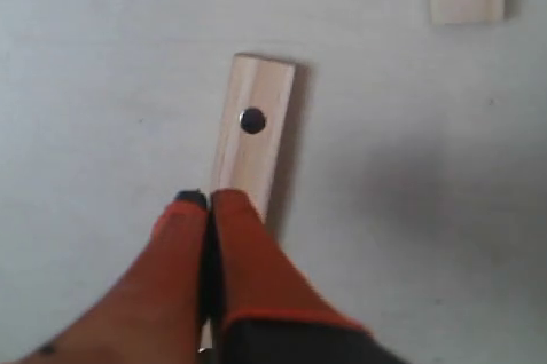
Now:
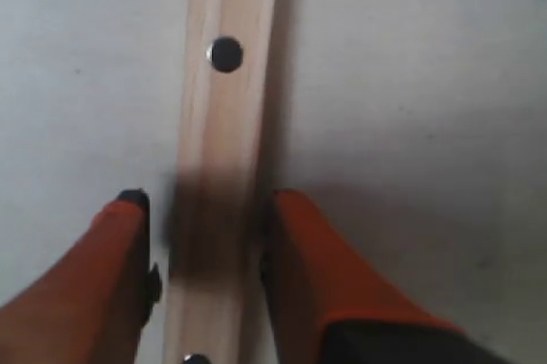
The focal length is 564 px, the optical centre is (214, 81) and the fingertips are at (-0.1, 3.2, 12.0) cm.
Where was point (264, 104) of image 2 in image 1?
[277, 160]
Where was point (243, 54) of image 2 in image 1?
[266, 121]
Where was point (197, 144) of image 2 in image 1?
[226, 183]
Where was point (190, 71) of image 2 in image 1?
[225, 130]
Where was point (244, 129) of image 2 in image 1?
[261, 177]
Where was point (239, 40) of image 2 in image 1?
[263, 111]
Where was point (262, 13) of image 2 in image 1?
[282, 92]
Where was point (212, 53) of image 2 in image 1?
[243, 118]
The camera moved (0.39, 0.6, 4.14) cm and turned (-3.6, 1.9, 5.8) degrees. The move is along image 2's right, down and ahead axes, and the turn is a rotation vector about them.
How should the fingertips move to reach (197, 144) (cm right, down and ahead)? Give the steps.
In image 1: (226, 183)
Lens distortion: small
Corrected for the turn = (226, 183) rotated by (3.6, -1.9, -5.8) degrees = (216, 146)
Parallax in x = 216 - 197 = 19 px
Pixels from centre = 216 - 214 = 2 px
Depth = (focal length * move right - pixels from centre * move ahead) / parallax = (564 * 0.39 - 2 * 4.14) / 19 = (219.96 - 8.28) / 19 = 211.68 / 19 = 11.1 cm
Right of the camera = (x - centre x) * depth / focal length = (197 - 214) * 11.1 / 564 = -0.3 cm
Down from the camera = (y - centre y) * depth / focal length = (144 - 81) * 11.1 / 564 = 1.2 cm
From the fingertips = (right, down, depth) - fingertips = (-0.3, 1.2, 11.1) - (-0.1, 3.2, 12.0) = (-0.2, -2.0, -0.9) cm
Between the fingers? no
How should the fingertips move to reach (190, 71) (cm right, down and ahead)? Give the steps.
In image 1: (225, 130)
Lens distortion: small
Corrected for the turn = (225, 130) rotated by (3.6, -1.9, -5.8) degrees = (209, 94)
Parallax in y = 94 - 71 = 23 px
Pixels from centre = 94 - 81 = 13 px
Depth = (focal length * move down - pixels from centre * move ahead) / parallax = (564 * 0.6 - 13 * 4.14) / 23 = (338.4 - 53.82) / 23 = 284.58 / 23 = 12.4 cm
Right of the camera = (x - centre x) * depth / focal length = (190 - 214) * 12.4 / 564 = -0.5 cm
Down from the camera = (y - centre y) * depth / focal length = (71 - 81) * 12.4 / 564 = -0.2 cm
From the fingertips = (right, down, depth) - fingertips = (-0.5, -0.2, 12.4) - (-0.1, 3.2, 12.0) = (-0.4, -3.4, 0.4) cm
Between the fingers? no
